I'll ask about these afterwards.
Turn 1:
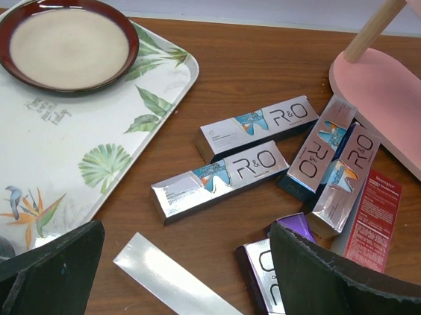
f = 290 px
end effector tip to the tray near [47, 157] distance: 30.8 cm.
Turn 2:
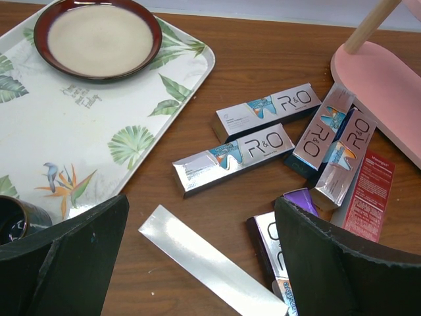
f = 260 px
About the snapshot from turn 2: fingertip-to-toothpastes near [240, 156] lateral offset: Right: 4.6 cm.
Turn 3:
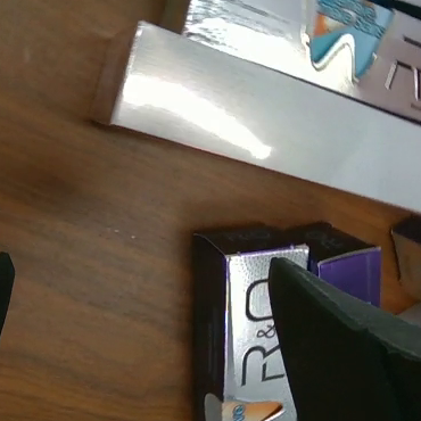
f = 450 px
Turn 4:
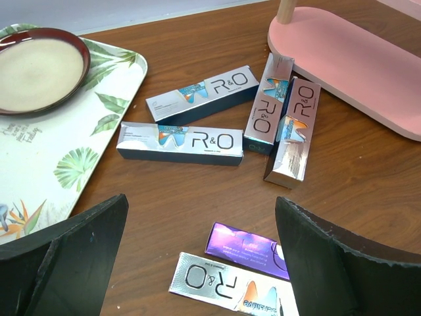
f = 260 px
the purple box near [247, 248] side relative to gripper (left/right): Right.
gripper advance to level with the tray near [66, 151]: 19.7 cm.
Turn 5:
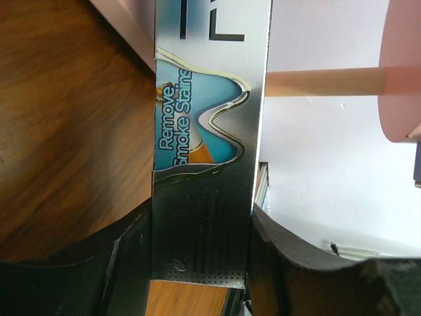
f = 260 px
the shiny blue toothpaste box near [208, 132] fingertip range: 5.5 cm.
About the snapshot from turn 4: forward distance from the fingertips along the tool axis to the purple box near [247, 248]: 4.8 cm.
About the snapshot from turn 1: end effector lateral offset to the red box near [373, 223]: Right: 24.1 cm.
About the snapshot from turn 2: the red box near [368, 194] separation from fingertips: 34.3 cm.
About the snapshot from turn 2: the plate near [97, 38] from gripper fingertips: 42.5 cm.
